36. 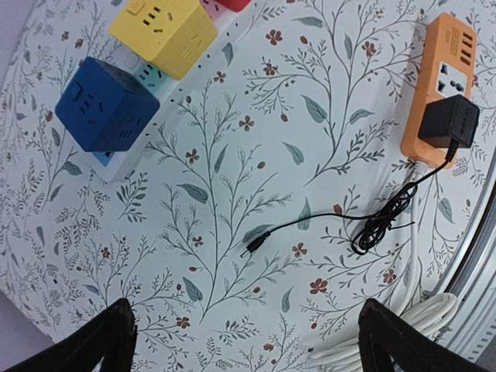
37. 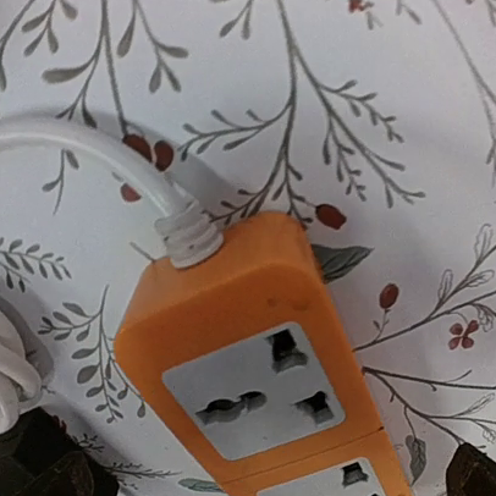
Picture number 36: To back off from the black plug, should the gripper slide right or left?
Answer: Left.
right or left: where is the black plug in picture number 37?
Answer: Left.
